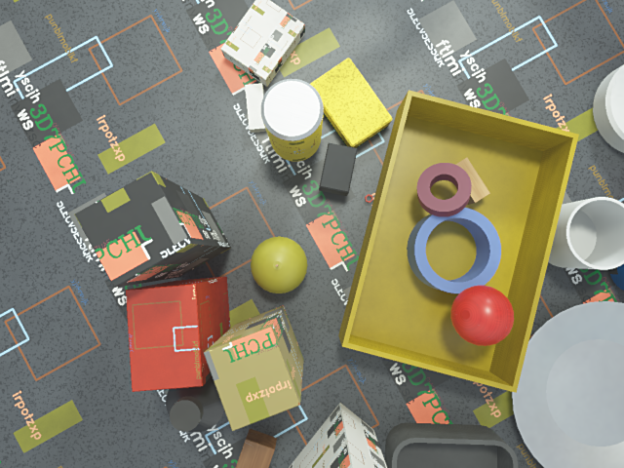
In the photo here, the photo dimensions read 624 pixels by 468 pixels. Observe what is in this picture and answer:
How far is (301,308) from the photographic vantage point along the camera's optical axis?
62.1cm

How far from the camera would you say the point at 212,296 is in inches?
20.56

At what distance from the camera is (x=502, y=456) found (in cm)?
59.3

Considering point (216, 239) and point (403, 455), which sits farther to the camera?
point (403, 455)

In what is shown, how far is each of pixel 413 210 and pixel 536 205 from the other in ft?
0.49

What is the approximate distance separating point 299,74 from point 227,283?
285 mm

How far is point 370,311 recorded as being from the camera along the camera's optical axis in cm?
61.8

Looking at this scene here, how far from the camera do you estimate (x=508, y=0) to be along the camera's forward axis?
639mm

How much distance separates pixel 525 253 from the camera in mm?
601

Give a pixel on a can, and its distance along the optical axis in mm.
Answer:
(292, 119), 508 mm

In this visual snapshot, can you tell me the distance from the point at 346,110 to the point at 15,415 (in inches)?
22.23

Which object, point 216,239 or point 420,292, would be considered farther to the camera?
point 420,292

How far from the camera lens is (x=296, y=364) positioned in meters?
0.52

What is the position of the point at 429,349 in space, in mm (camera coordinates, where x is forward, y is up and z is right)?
(616, -146, 148)

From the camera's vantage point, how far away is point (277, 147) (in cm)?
57.3

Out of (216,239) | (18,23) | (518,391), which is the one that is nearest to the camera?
(216,239)

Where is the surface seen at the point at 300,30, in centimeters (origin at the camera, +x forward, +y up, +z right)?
(61.1, 25.5, -1.4)

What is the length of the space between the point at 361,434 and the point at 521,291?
25.3 centimetres
